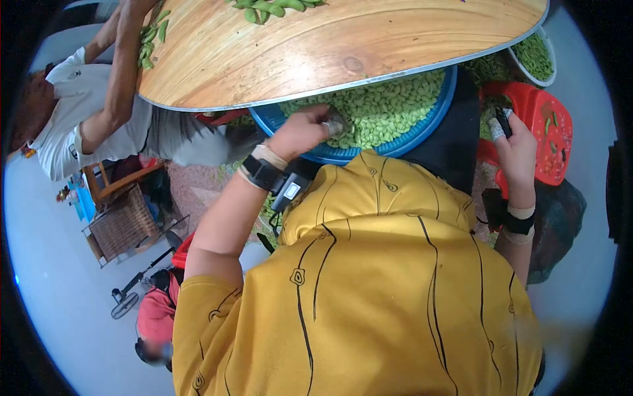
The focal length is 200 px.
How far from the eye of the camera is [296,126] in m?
0.287

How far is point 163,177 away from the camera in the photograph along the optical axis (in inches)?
59.70

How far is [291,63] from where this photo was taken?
0.623ft

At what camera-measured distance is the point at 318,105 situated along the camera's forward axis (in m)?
0.302

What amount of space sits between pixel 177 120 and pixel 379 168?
611 millimetres

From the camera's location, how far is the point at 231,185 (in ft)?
0.885

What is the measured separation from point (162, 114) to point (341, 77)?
637 millimetres

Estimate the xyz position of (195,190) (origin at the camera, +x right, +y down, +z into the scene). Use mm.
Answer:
(-945, -20, 1431)

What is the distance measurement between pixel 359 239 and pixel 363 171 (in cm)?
12.4

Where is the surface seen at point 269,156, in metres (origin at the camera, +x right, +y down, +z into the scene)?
(-0.062, -0.051, 0.276)

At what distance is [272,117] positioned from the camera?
1.317ft

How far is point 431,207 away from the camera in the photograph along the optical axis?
0.726 feet

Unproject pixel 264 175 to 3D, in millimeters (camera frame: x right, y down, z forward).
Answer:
(-69, -23, 279)

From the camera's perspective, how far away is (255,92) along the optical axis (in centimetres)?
21.6

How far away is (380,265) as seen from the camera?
5.96 inches

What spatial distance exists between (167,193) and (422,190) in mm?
2058
